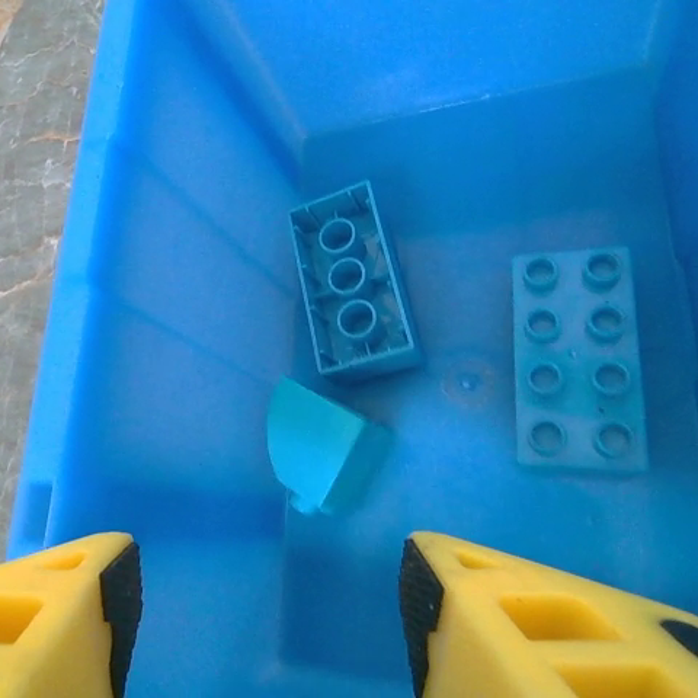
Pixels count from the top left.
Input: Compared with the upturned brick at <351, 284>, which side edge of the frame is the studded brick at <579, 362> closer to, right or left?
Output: right
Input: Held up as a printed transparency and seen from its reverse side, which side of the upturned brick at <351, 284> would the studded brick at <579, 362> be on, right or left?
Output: left
